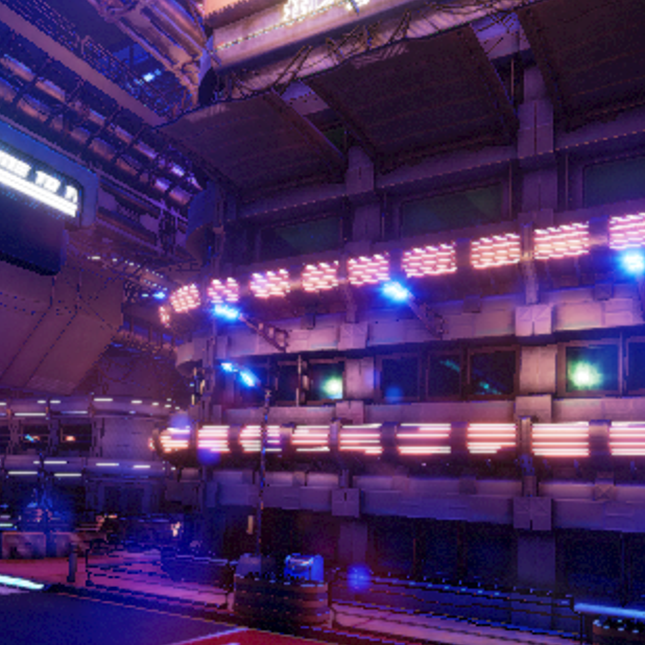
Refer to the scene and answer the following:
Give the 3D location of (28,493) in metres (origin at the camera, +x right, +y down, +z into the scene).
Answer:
(-23.79, 13.95, 51.79)

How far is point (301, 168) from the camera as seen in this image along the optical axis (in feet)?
68.9

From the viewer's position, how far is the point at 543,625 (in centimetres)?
1473

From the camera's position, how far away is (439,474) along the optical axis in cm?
1715

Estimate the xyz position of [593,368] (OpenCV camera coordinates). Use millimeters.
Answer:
(6621, 1222, 16558)

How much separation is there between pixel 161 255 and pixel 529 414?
21997 mm

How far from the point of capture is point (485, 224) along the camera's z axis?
1879 centimetres

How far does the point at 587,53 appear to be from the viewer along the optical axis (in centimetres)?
1570

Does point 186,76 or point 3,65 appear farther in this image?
point 186,76

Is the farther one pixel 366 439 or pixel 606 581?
pixel 366 439

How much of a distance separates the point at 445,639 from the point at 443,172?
1226 cm

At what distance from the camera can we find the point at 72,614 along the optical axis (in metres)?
14.2

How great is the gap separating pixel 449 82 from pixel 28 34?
54.8 feet

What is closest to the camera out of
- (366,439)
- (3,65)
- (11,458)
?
(366,439)

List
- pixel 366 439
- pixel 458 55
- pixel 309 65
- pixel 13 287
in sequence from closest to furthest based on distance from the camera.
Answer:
pixel 458 55 < pixel 366 439 < pixel 309 65 < pixel 13 287

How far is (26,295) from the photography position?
29.9m

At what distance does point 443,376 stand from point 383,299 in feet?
9.26

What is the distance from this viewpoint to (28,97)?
27.5 metres

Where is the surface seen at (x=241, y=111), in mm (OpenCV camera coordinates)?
(-2169, -5378, 18329)

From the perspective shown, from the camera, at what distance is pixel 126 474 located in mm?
47184

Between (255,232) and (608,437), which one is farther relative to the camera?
(255,232)

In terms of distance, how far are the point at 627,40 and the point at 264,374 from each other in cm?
1288

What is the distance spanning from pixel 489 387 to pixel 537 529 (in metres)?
3.96
